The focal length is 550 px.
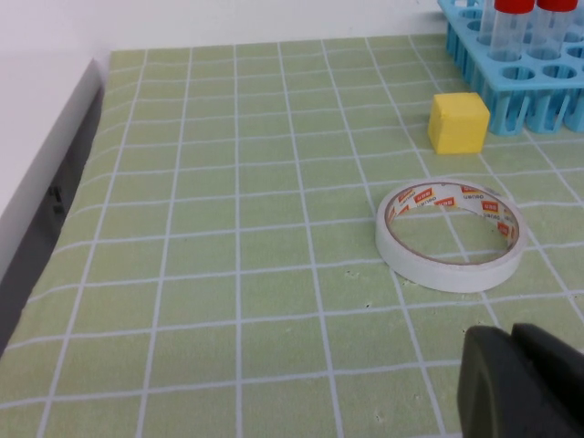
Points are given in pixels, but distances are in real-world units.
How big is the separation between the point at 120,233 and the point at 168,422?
0.163 meters

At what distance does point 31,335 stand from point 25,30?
17.72 inches

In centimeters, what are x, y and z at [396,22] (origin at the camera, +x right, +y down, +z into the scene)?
(12.0, -23.8, 65.4)

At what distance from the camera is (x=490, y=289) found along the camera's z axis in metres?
0.345

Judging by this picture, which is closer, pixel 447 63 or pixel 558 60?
pixel 558 60

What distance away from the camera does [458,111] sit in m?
0.445

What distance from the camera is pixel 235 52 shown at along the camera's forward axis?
2.119 ft

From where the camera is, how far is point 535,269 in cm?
35.7

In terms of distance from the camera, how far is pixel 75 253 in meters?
0.385

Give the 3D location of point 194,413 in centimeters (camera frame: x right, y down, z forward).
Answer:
(-5.0, 9.7, 28.5)

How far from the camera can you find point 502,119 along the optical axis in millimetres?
474

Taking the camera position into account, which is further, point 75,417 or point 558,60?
point 558,60

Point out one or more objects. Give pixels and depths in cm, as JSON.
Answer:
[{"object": "tape roll", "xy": [449, 276], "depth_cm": 33.7}]

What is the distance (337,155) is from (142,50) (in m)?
0.322

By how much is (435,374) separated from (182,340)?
143 millimetres

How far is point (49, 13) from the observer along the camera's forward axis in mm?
629

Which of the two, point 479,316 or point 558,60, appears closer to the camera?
point 479,316

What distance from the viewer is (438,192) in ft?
1.328
